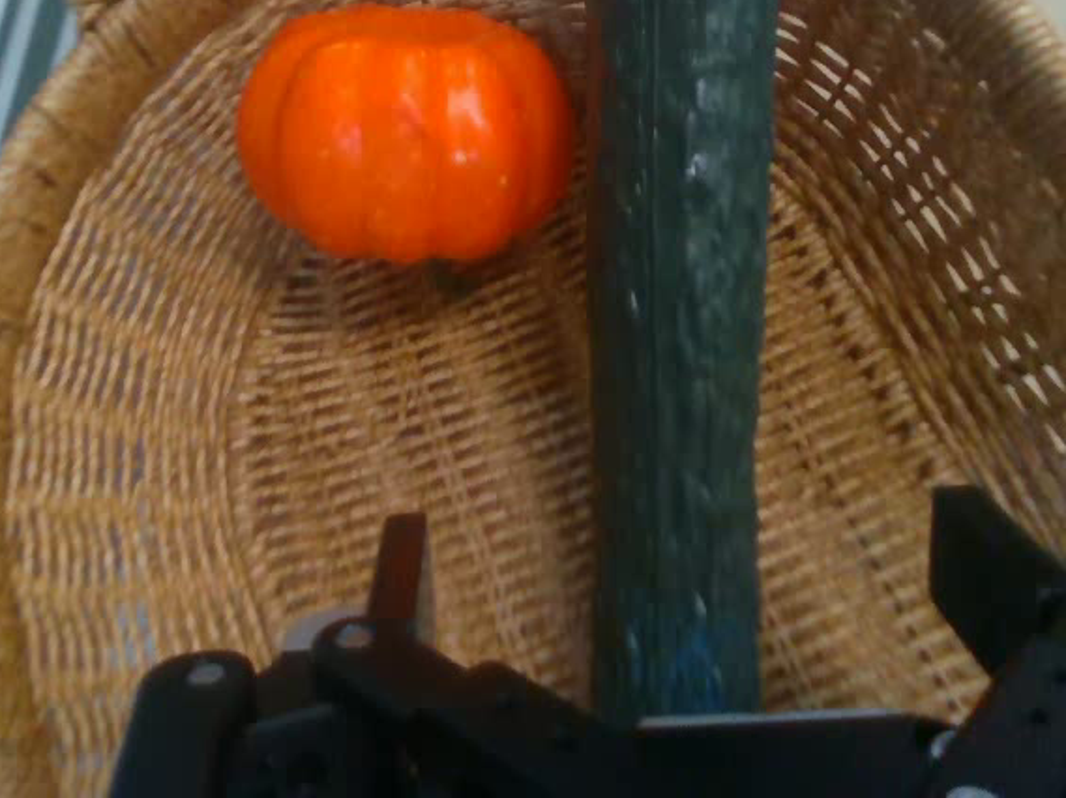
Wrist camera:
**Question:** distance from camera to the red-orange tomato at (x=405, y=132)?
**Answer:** 25.0 centimetres

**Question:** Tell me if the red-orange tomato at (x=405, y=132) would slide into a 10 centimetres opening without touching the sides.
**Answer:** yes

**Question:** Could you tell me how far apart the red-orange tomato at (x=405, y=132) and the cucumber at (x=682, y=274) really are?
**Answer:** 7.1 centimetres

